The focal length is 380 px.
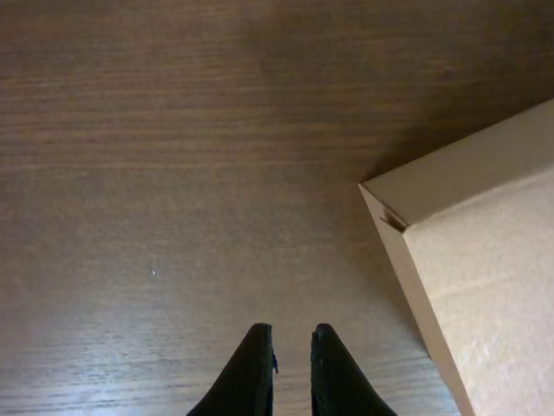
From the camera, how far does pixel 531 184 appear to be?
0.122 meters

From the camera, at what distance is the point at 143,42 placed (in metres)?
0.217

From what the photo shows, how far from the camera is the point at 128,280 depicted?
0.247 meters

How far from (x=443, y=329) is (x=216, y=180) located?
0.492ft

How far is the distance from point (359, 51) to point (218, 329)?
19.4cm

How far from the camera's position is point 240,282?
0.794 ft

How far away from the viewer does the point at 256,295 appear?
0.243 meters

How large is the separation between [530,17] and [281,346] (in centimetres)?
24.6

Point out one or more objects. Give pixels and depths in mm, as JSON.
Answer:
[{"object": "box", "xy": [551, 232], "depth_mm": 125}]

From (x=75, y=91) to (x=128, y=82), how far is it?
1.28 inches

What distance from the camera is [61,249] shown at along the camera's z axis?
9.70 inches

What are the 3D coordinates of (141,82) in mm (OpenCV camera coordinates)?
(-78, -73, 222)

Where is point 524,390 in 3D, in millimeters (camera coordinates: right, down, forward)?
(96, 70, 138)

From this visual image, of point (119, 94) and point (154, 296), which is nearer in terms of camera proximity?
point (119, 94)

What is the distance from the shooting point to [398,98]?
21.3cm

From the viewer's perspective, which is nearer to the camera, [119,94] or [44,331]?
[119,94]

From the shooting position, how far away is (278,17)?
20.9 centimetres
